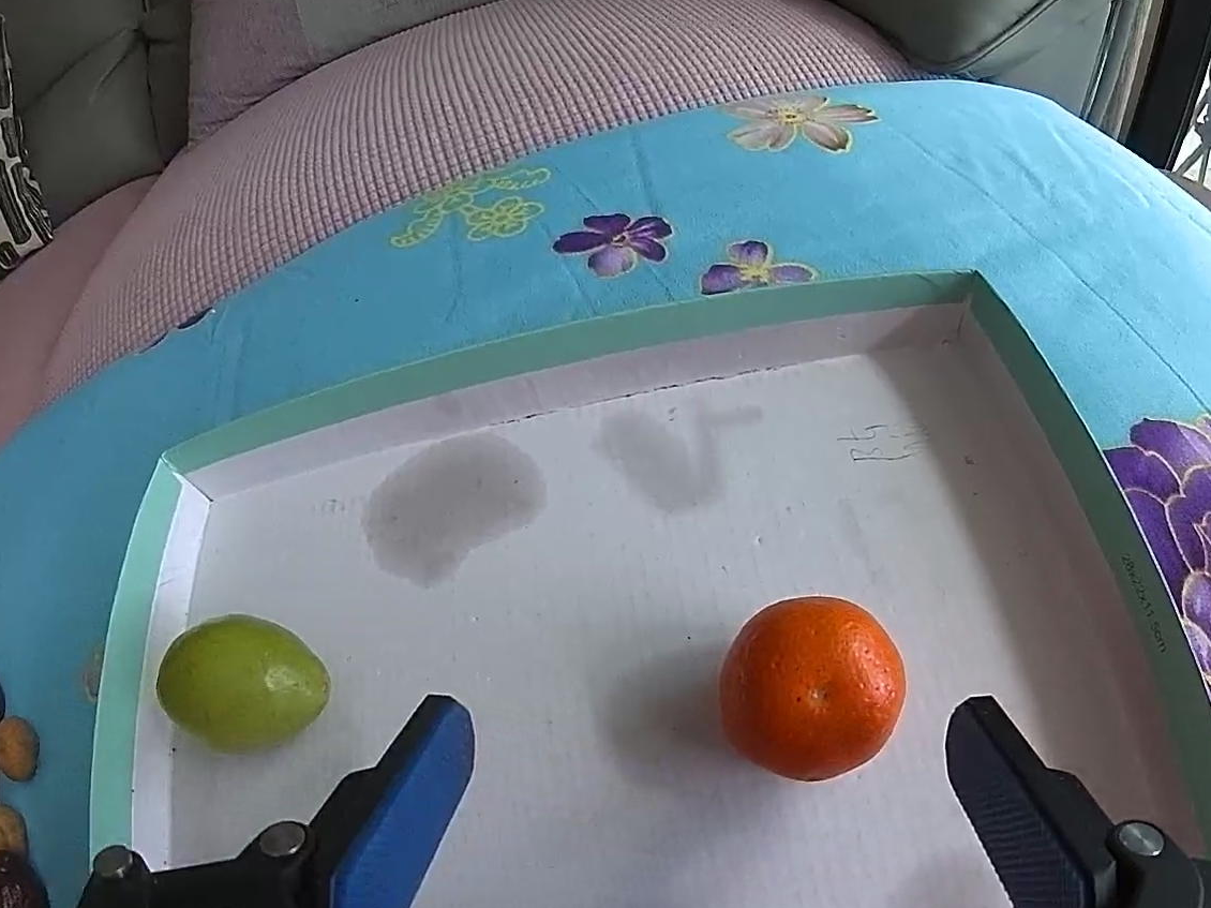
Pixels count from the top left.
Which way should the camera pan to push the green oval fruit at pixel (239, 679) out of the frame as quickly as possible: left or right?
Answer: right
Tap the green oval fruit at pixel (239, 679) on its left side, camera view. Does the green oval fruit at pixel (239, 679) end up closer or farther, relative to the round orange tangerine at pixel (810, 688)?
Answer: closer
Suppose the round orange tangerine at pixel (810, 688) gets flicked horizontally so it leaves the picture as soon as possible. Does it go right or left?
Answer: right
